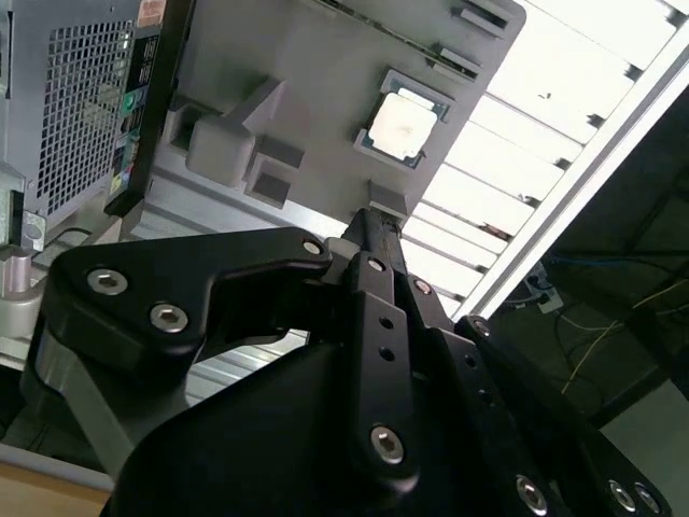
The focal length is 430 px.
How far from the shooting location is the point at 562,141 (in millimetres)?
348

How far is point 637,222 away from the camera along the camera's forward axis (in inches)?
49.30

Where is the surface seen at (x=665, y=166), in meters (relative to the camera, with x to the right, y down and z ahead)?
(0.896, -0.249, 1.168)

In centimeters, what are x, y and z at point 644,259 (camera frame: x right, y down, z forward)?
(93.7, 0.8, 131.0)

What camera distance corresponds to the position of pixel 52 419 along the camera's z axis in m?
0.080

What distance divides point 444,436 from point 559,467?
0.031 metres

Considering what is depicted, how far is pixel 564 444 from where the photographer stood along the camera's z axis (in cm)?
9.0

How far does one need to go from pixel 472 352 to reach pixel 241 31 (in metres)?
0.300

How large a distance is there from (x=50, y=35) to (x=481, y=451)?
0.768 feet

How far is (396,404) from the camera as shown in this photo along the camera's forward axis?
71mm

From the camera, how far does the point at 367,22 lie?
29.8cm

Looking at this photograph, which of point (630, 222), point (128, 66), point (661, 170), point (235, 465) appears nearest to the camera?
point (235, 465)

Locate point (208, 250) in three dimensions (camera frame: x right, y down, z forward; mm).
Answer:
(-29, -1, 91)

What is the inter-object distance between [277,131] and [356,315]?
285mm

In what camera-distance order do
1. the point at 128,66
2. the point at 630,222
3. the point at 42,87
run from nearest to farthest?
the point at 42,87
the point at 128,66
the point at 630,222

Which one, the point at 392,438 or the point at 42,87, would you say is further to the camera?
the point at 42,87

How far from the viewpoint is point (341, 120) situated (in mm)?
339

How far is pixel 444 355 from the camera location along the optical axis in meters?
0.093

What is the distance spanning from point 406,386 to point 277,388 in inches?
0.90

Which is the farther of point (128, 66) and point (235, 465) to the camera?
point (128, 66)

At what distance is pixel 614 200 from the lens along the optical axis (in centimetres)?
122.6

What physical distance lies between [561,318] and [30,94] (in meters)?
1.596

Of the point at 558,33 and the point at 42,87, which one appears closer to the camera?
the point at 42,87
